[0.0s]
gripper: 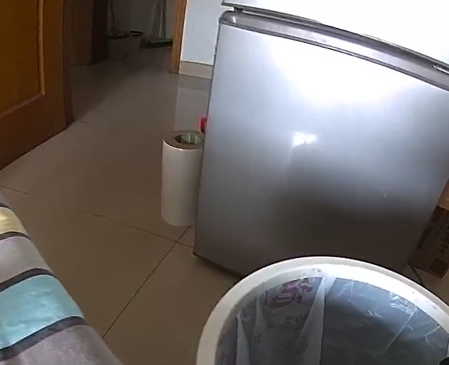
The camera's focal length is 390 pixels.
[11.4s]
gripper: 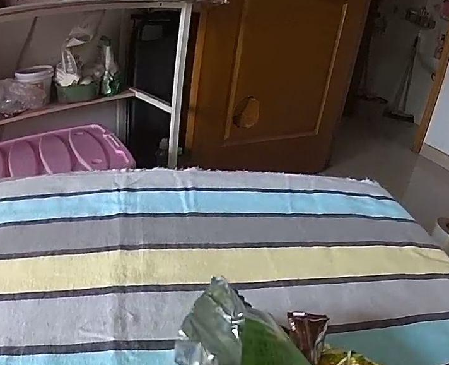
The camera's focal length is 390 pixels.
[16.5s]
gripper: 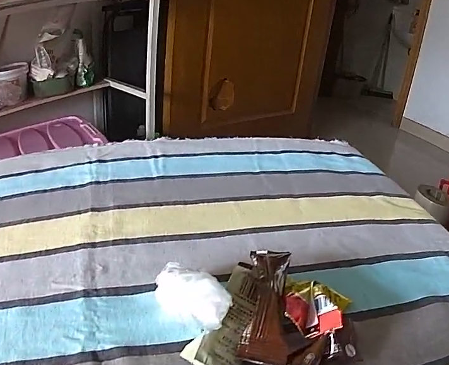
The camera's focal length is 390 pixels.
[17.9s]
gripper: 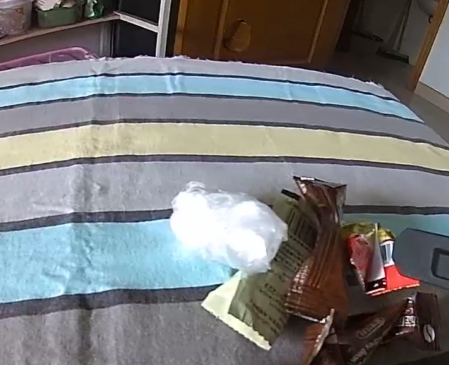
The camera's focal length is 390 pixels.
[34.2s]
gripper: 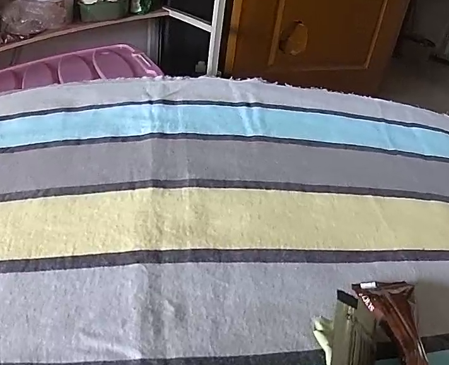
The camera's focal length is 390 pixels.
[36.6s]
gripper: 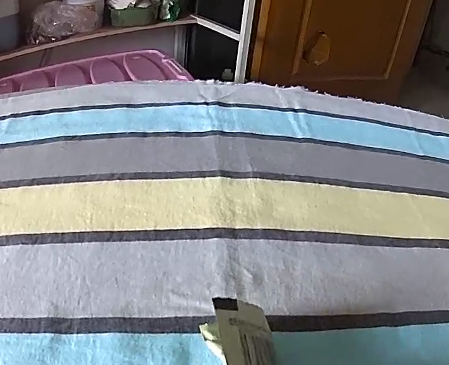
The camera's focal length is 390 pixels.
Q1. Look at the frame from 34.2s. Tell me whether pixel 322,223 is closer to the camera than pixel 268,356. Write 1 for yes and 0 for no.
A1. 0

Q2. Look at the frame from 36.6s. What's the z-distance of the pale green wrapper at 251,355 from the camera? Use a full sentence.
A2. The pale green wrapper at 251,355 is at a depth of 4.4 in.

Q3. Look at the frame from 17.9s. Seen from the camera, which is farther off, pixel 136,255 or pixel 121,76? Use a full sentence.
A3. Of pixel 136,255 and pixel 121,76, the more distant from the viewpoint is pixel 121,76.

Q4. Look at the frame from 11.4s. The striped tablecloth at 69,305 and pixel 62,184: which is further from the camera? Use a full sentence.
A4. Depth comparison of the striped tablecloth at 69,305 and pixel 62,184: the farther is pixel 62,184.

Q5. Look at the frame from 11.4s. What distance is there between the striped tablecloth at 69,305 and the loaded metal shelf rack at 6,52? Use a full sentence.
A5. From the striped tablecloth at 69,305 to the loaded metal shelf rack at 6,52 it is 46.1 in.

